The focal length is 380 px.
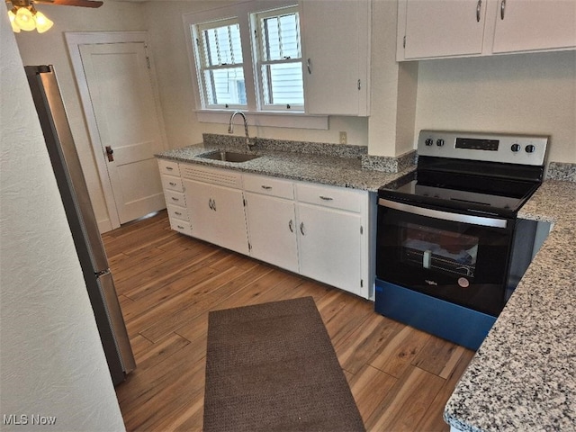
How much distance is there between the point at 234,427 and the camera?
1822 millimetres

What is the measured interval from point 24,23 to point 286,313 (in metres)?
2.20

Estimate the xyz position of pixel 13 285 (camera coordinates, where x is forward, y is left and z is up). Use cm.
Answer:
(89, 64, -16)

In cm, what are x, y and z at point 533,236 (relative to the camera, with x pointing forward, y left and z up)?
(218, -140, -12)

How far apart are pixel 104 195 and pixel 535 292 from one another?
4140 millimetres

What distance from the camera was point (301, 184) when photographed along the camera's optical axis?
267cm

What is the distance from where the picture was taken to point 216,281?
10.3 feet

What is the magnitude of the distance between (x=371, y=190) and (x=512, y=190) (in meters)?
0.79

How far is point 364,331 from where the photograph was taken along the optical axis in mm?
2438

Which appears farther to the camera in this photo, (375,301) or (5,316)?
(375,301)

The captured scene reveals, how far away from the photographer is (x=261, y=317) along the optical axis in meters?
2.63

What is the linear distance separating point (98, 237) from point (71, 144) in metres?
0.47

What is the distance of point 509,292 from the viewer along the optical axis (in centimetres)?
201

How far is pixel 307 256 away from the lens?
2.87m

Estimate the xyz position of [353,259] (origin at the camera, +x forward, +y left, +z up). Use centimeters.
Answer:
(260, -44, -30)

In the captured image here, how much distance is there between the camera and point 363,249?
2.52 meters

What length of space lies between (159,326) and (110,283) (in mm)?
744

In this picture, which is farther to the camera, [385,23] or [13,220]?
[385,23]

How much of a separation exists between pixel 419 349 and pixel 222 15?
3169 mm

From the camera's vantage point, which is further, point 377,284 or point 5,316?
point 377,284

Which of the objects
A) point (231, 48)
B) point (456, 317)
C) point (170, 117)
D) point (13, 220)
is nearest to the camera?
point (13, 220)

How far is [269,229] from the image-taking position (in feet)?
9.98

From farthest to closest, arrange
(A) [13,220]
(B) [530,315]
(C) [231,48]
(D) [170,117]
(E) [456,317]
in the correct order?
1. (D) [170,117]
2. (C) [231,48]
3. (E) [456,317]
4. (B) [530,315]
5. (A) [13,220]
